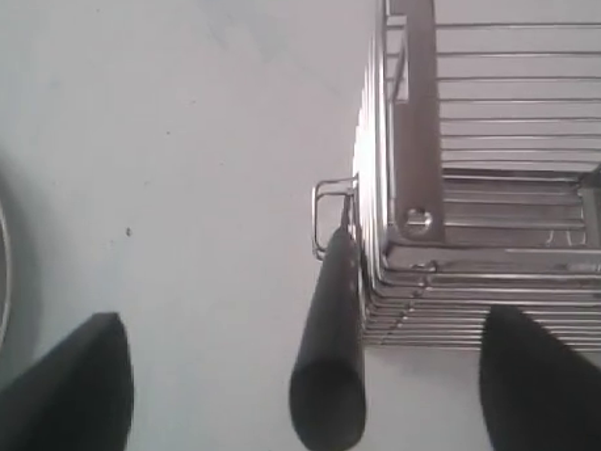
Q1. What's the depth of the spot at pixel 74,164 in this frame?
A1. About 38.7 cm from the camera.

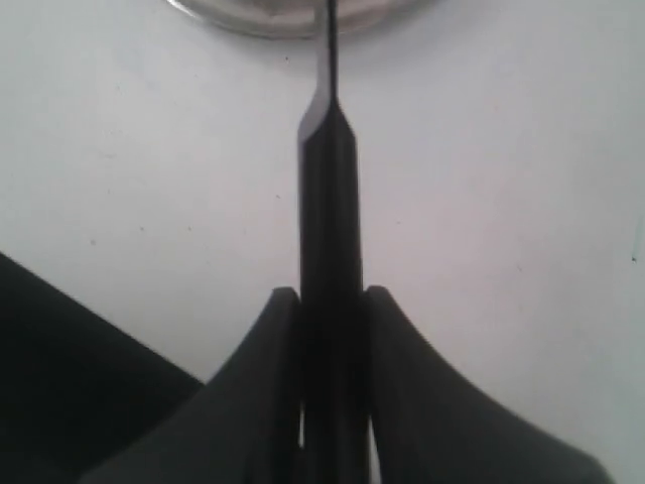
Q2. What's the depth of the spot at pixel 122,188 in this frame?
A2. About 34.4 cm from the camera.

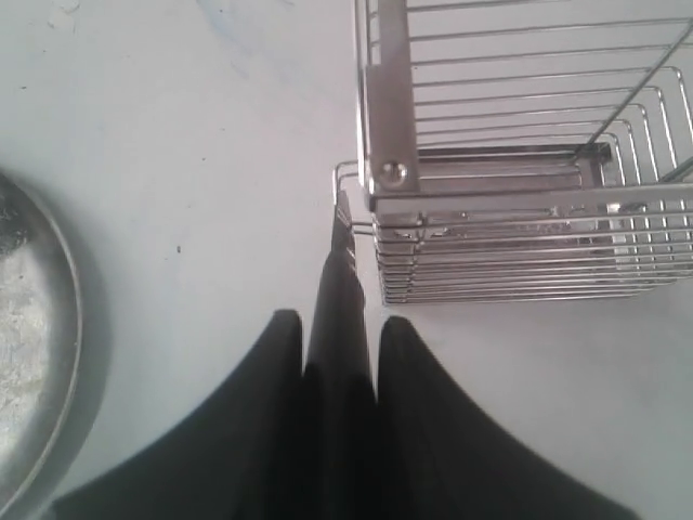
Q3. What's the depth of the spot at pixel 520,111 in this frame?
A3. About 38.0 cm from the camera.

